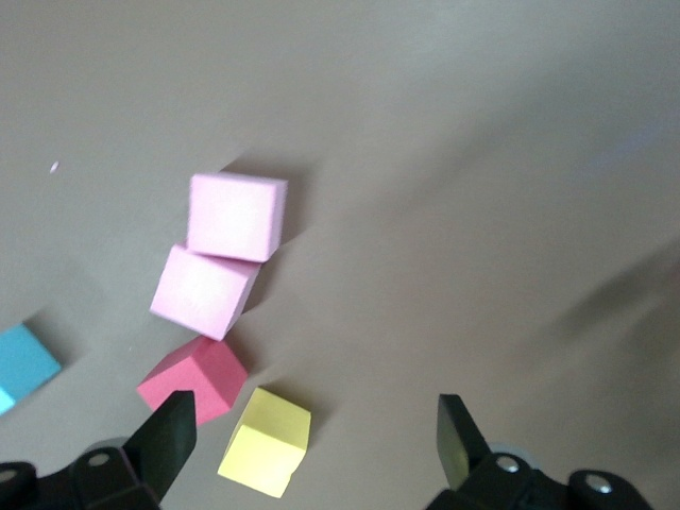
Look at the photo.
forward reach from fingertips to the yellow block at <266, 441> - 0.19 metres
